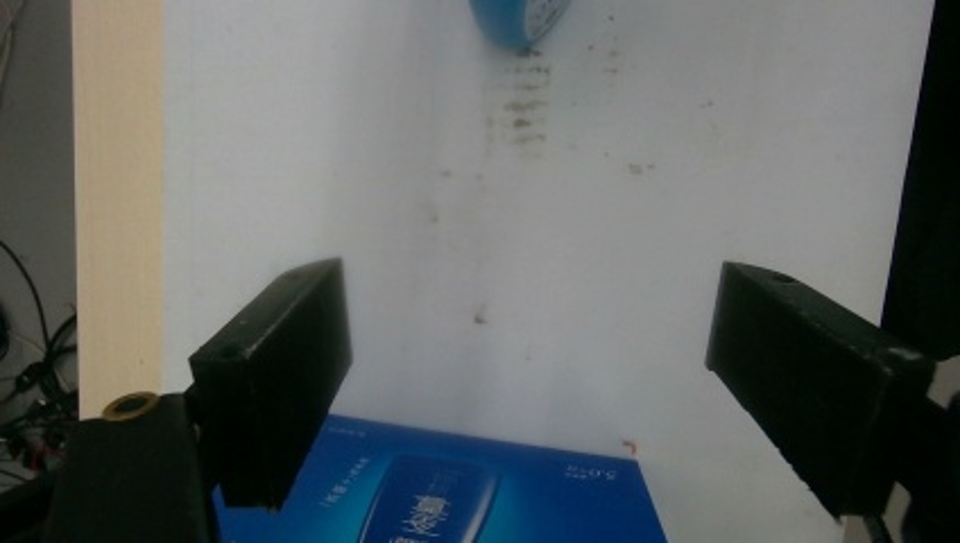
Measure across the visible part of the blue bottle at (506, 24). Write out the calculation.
Real size ≈ 4.8 cm
Opposite edges: (478, 24), (553, 24)
Size in the image = 553 - 478 = 75 px
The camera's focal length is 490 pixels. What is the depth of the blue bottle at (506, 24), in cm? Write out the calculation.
Distance from the camera = focal length × real size / size in the image = 490 × 4.8 / 75 = 31.4 cm
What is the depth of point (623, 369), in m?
0.330
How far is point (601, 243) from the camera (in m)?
0.325
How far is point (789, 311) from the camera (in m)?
0.080
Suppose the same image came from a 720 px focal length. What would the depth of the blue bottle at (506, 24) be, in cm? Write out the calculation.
Distance from the camera = focal length × real size / size in the image = 720 × 4.8 / 75 = 46.1 cm
